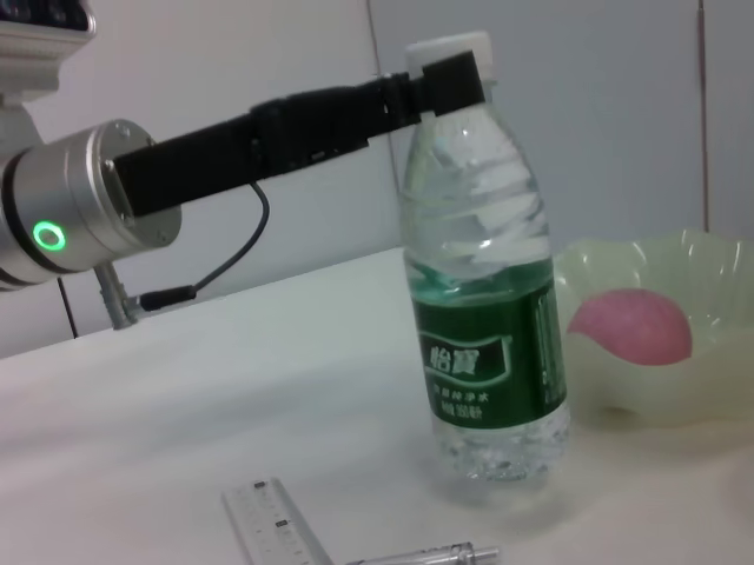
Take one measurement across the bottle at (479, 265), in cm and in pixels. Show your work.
True size ≈ 17.5 cm
Opposite edges: (451, 37), (506, 479)
Size in the image = √((506 - 451)² + (479 - 37)²) = 445 px
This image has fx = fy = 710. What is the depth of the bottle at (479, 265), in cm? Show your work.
Depth = focal length · true size / size in the image = 710 · 17.5 / 445 = 27.9 cm
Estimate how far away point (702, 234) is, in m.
0.49
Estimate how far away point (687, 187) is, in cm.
52.6
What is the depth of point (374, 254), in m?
0.84
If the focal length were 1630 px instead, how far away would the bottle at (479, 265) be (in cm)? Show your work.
Depth = focal length · true size / size in the image = 1630 · 17.5 / 445 = 64.1 cm
